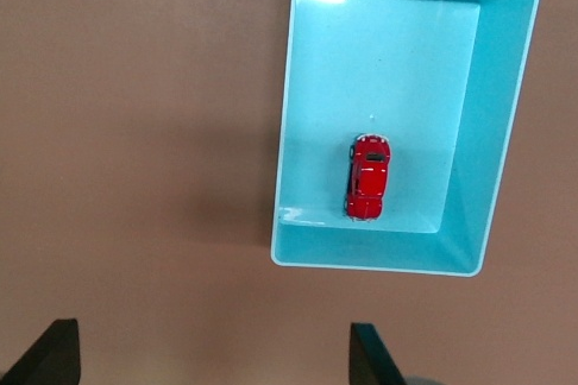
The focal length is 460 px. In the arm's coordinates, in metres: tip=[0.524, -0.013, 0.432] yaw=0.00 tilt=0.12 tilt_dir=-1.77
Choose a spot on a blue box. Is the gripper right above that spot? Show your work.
Blue box: at (502, 118)
Going straight down, the gripper lands at: (244, 135)
Gap right in the image: about 0.278 m
Gap up in the image: about 0.032 m
Image right, in the arm's axes = (cos(yaw), sin(yaw)) = (cos(0.00), sin(0.00)) = (1.000, 0.000)
Image up, in the arm's axes = (-sin(yaw), cos(yaw)) = (0.000, 1.000)
Move = gap right * image right + gap up * image up = 0.278 * (1.000, 0.000) + 0.032 * (0.000, 1.000) = (0.278, 0.032) m
Goal = tip + move = (0.524, -0.013) + (0.278, 0.032) = (0.802, 0.019) m
Distance to move = sqrt(0.278^2 + 0.032^2) = 0.280 m
Lined up (within 0.02 m)? 0.280 >= 0.02, so no
